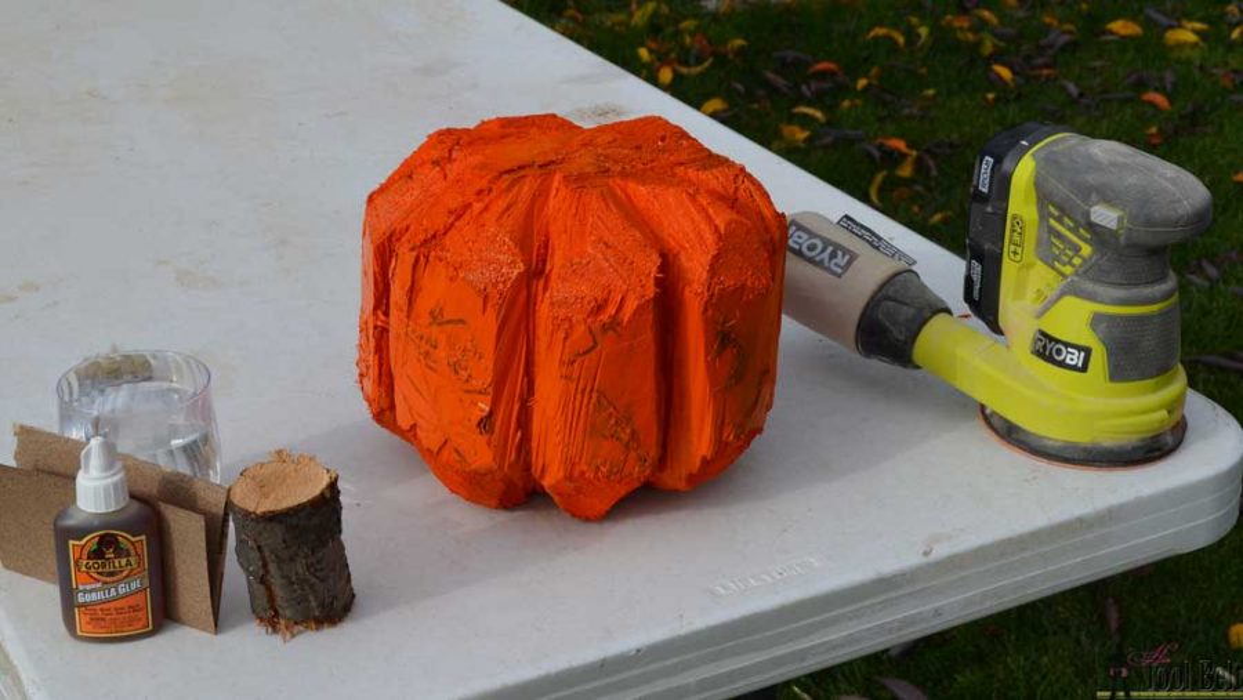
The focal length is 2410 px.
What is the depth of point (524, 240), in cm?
140.6
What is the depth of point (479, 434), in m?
1.424
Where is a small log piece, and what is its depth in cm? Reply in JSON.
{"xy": [292, 543], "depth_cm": 133.4}
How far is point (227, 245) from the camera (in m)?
1.821
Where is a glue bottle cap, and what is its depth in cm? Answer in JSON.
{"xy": [101, 478], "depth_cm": 131.4}
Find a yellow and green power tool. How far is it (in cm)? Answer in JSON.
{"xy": [1033, 294], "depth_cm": 151.7}
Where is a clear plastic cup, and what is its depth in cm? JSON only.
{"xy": [145, 407], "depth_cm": 149.2}
